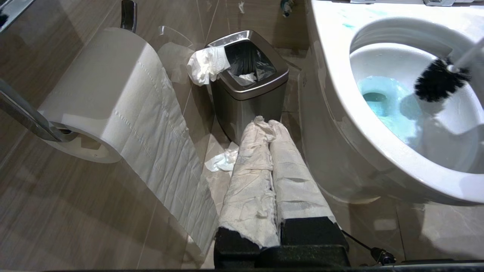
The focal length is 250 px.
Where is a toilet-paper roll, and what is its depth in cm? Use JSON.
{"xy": [111, 101], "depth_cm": 20.4}
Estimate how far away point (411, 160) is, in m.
0.374
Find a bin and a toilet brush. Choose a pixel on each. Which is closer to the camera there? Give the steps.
Bin: pixel (246, 99), depth ≈ 64.6 cm
Toilet brush: pixel (444, 76), depth ≈ 54.4 cm
Comparison: 54.4 < 64.6
Closer: toilet brush
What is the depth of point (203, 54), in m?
0.660
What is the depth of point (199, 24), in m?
0.651
